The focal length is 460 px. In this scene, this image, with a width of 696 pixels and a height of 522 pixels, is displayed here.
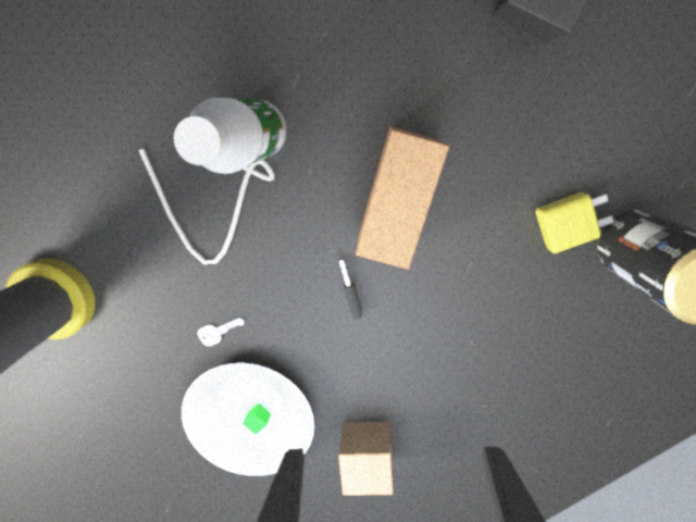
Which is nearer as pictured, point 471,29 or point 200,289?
point 471,29

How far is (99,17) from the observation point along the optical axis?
0.423 meters

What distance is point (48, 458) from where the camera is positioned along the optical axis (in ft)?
1.956

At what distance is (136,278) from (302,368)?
0.210m

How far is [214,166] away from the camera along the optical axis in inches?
13.17

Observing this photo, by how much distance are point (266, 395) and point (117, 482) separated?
253 mm

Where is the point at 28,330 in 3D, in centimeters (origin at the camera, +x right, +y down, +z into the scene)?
(-30.2, 6.5, 43.4)

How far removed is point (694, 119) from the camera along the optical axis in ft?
1.370

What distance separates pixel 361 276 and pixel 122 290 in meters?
0.267

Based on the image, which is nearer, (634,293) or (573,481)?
(634,293)

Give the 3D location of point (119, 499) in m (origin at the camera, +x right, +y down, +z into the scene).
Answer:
(-0.305, 0.318, 0.611)

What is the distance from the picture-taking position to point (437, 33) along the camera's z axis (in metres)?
0.409

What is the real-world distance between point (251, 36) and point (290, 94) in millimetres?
60

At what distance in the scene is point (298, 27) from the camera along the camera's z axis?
1.362 ft

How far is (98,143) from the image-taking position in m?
0.460

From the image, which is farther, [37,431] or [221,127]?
[37,431]

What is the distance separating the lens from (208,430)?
55.2 cm

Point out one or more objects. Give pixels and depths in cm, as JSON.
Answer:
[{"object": "key", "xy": [216, 332], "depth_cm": 51.7}, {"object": "can", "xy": [654, 259], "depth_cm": 36.6}, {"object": "plug", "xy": [351, 291], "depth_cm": 48.0}, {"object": "box", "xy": [400, 197], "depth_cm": 38.8}, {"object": "bottle", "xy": [230, 134], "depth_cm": 31.5}, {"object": "cube", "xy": [365, 458], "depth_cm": 49.5}]
